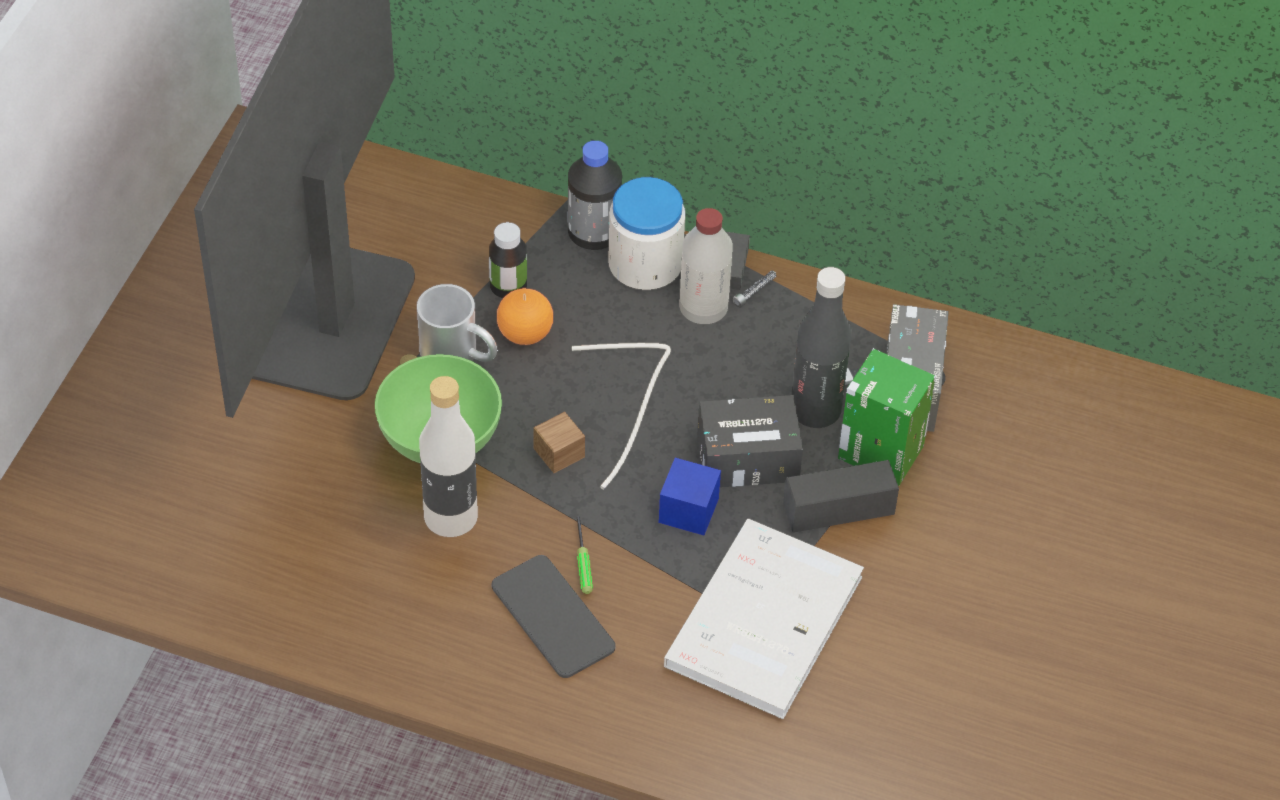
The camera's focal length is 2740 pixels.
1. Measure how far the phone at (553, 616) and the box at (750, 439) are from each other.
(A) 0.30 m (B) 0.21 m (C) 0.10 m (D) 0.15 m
(A) 0.30 m
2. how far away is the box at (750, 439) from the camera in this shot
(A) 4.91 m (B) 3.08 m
(B) 3.08 m
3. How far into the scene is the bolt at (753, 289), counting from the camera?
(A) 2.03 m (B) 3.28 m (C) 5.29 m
(B) 3.28 m
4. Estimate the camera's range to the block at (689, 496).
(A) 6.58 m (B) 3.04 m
(B) 3.04 m
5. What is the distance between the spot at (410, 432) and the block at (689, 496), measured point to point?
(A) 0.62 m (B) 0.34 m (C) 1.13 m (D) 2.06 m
(B) 0.34 m
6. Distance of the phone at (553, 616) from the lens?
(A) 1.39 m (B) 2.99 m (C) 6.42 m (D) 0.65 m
(B) 2.99 m
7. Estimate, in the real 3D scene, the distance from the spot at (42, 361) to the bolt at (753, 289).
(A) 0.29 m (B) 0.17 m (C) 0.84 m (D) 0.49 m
(C) 0.84 m
